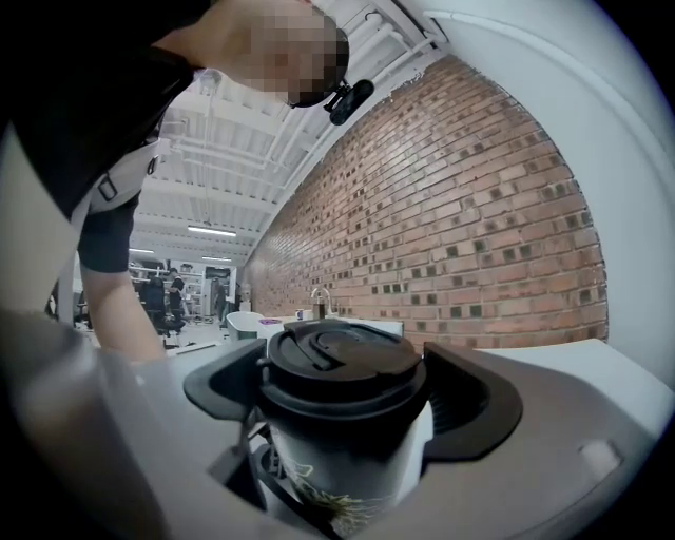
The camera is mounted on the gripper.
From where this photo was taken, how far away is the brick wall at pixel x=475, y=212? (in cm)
About 50cm.
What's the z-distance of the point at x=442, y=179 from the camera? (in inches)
About 24in.
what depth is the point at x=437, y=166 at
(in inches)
About 24in.
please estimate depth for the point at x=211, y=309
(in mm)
About 4274mm.
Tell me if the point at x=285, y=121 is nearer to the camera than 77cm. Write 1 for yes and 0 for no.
0
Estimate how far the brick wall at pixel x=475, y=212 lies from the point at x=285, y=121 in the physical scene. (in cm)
About 177cm.
